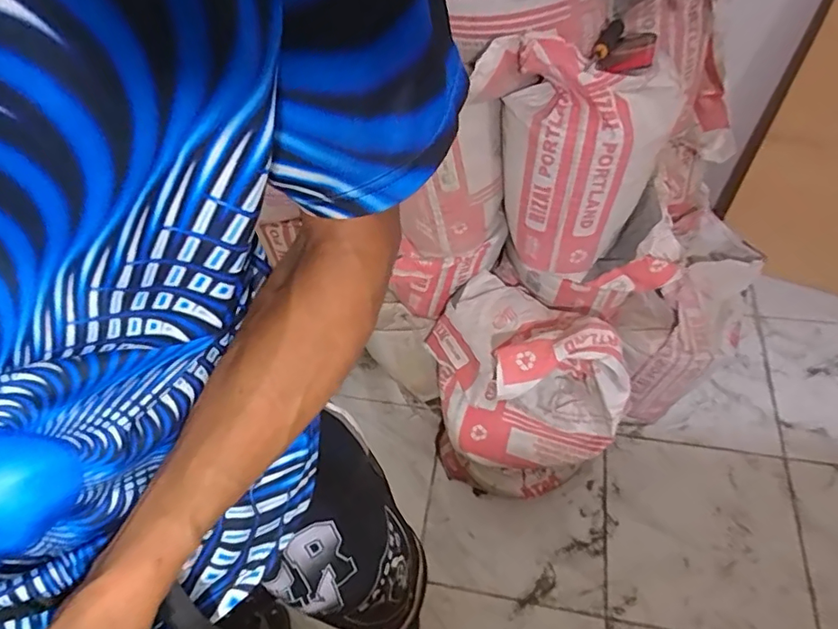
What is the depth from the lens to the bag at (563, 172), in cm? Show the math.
Edge pixels: (561, 37), (561, 277)
Actual span parallel to the image plane ≈ 38.6 cm
Apparent span = 277 − 37 = 240 px
Focal length ≈ 520 px
Distance = focal length × actual span / apparent span = 520 × 38.6 / 240 = 83.6 cm
